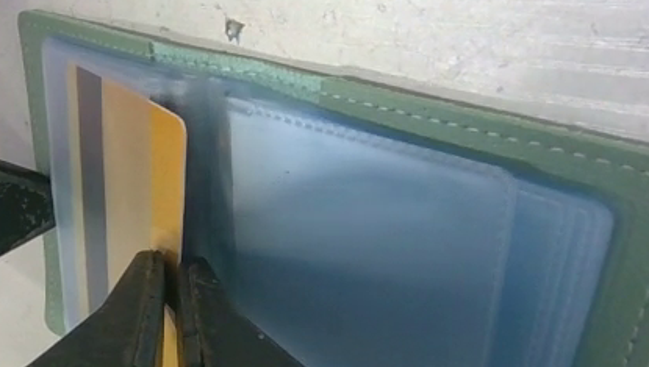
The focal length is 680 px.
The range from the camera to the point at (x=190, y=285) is 11.9 cm.
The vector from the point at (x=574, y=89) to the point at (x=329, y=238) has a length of 5.1 cm.
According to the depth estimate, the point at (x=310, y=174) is 13.0 cm from the camera.
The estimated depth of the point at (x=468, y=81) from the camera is 11.2 cm.
